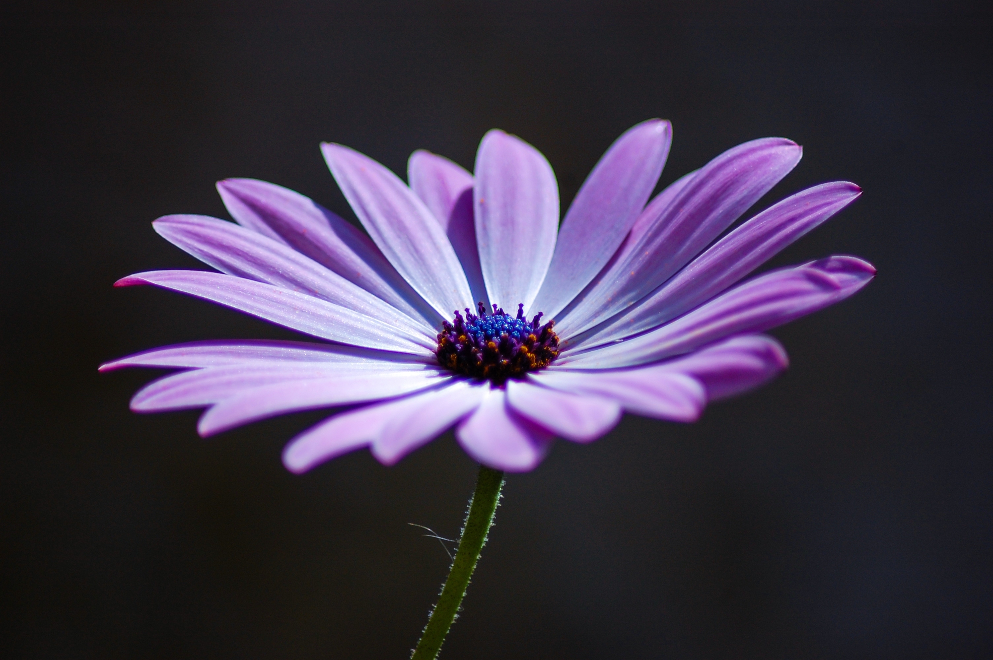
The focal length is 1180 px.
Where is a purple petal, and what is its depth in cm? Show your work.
Location: (251, 354)
Endpoints: (99, 369), (421, 357)
Span in the image = sqrt((421 - 99)^2 + (369 - 357)^2) = 322 px
Actual span ≈ 2.5 cm
Distance from the camera = focal length * actual span / span in the image = 1180 * 2.5 / 322 = 9.2 cm
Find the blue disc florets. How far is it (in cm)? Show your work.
Location: (495, 344)
Endpoints: (438, 345), (557, 343)
Span in the image = sqrt((557 - 438)^2 + (345 - 343)^2) = 119 px
Actual span ≈ 1.1 cm
Distance from the camera = focal length * actual span / span in the image = 1180 * 1.1 / 119 = 10.9 cm
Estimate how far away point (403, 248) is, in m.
0.107
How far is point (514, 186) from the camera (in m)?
0.107
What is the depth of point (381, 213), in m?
0.106
